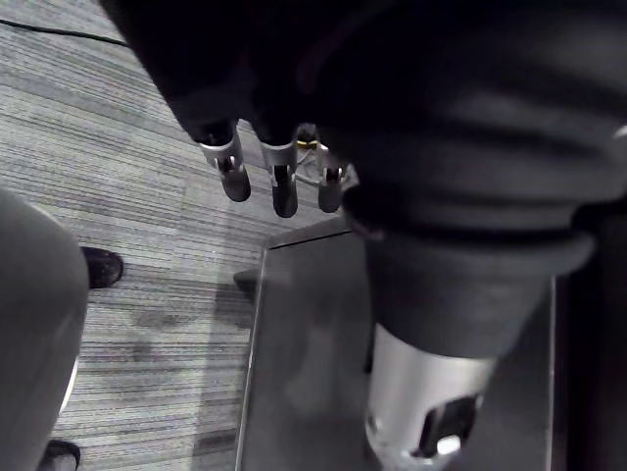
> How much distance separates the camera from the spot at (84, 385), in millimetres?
479 mm
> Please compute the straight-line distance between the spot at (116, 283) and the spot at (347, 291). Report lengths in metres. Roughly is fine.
0.44 m
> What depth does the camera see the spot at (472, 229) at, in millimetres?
64 mm
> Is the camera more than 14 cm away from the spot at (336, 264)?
Yes
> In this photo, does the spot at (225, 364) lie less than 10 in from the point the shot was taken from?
No
